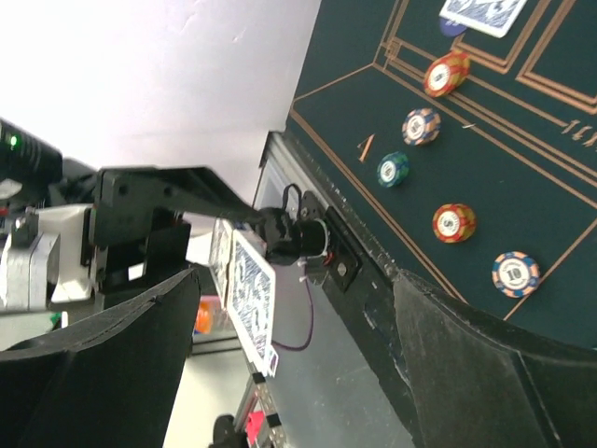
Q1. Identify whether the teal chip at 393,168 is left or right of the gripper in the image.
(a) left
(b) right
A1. b

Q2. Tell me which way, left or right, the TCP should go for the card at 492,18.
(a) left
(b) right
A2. b

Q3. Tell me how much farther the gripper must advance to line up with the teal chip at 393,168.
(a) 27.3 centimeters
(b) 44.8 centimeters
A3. a

